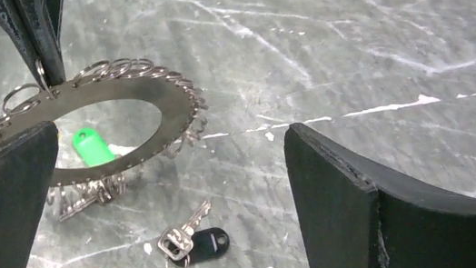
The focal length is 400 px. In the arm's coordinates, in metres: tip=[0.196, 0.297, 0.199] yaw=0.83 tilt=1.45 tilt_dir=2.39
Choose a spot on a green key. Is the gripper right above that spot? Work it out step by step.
Green key: pixel (92, 148)
Where the gripper would land: (172, 237)
Offset right in the picture: about -0.069 m
Offset up in the picture: about 0.070 m
Picture right, in the arm's axes = (cos(yaw), sin(yaw)) = (cos(0.83), sin(0.83)) = (0.675, 0.738)
Picture up, in the arm's axes = (-sin(yaw), cos(yaw)) = (-0.738, 0.675)
Move = offset right * picture right + offset up * picture up = -0.069 * (0.675, 0.738) + 0.070 * (-0.738, 0.675) = (-0.098, -0.004) m
Target = tip + move = (0.196, 0.297) + (-0.098, -0.004) = (0.098, 0.293) m
Distance to move = sqrt((-0.098)^2 + (-0.004)^2) = 0.098 m
Lined up (within 0.02 m)? 0.098 >= 0.02, so no
